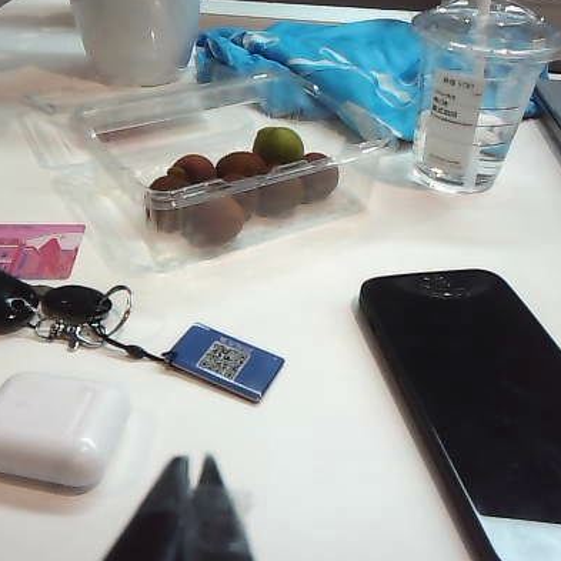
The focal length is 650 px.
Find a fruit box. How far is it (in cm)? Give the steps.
Location: (231, 164)
Edge pixels: (57, 185), (378, 157)
Size in the image = √((378 - 57)² + (185 - 157)²) = 322 px
True size ≈ 21.4 cm
Distance = focal length × true size / size in the image = 650 × 21.4 / 322 = 43.2 cm
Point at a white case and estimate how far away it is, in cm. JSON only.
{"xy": [47, 427], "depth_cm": 24.7}
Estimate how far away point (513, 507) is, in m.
0.239
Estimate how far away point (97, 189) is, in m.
0.436
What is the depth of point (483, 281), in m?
0.348
